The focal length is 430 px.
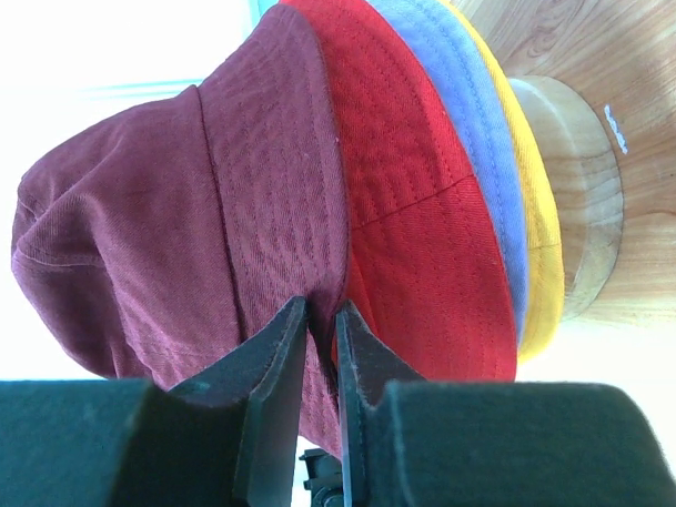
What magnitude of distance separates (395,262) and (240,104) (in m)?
0.083

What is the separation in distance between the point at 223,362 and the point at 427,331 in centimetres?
8.2

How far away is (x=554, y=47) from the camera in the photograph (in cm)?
23.2

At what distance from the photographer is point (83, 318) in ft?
0.610

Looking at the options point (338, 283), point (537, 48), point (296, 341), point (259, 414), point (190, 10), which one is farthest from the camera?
point (190, 10)

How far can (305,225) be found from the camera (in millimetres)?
142

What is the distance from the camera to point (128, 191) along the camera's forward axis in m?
0.159

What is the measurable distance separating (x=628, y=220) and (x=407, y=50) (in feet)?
0.457

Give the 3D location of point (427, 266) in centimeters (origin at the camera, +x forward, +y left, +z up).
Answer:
(14.5, -3.0, -0.4)

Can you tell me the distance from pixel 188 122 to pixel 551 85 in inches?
7.32

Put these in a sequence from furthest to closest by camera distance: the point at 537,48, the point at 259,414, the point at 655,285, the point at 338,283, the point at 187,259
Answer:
the point at 537,48
the point at 655,285
the point at 187,259
the point at 338,283
the point at 259,414

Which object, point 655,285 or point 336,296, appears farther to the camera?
point 655,285

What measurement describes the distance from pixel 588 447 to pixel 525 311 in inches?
5.25

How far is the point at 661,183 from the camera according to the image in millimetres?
184

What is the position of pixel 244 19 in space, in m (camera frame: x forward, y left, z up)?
(0.767, 0.167, 0.420)

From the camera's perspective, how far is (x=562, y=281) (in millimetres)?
158

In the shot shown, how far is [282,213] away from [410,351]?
0.065 metres

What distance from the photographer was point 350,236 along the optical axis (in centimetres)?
13.2

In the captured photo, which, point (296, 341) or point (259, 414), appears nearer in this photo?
point (259, 414)

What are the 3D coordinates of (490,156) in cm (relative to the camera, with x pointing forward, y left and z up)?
(14.8, -5.2, 3.3)

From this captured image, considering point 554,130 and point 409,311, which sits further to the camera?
point 554,130

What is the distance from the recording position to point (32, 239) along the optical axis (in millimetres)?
167

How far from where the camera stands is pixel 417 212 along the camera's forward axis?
0.143m
